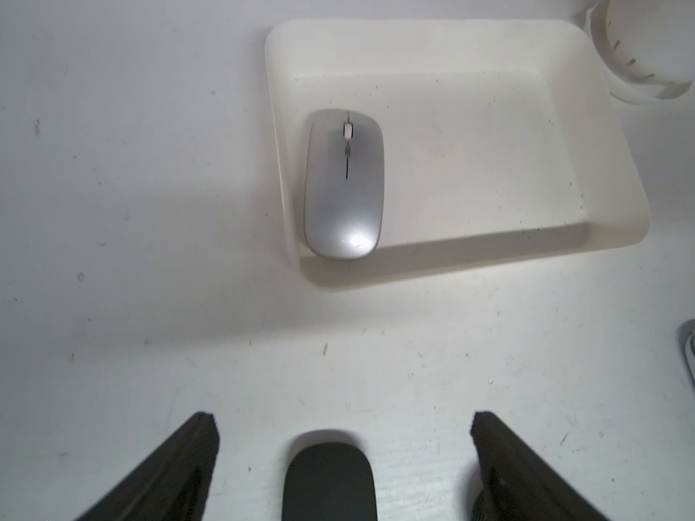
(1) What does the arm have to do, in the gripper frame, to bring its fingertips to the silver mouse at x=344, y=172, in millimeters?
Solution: 2 millimeters left, 44 millimeters up and 151 millimeters forward
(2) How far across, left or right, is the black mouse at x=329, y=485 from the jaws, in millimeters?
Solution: 11 millimeters left
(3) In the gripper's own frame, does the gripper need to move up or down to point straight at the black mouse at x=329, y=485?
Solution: down
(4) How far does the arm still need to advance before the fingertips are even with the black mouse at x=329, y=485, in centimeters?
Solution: approx. 4.2 centimeters
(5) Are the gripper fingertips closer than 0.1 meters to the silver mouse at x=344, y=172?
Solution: no
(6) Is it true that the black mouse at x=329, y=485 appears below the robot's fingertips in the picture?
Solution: yes
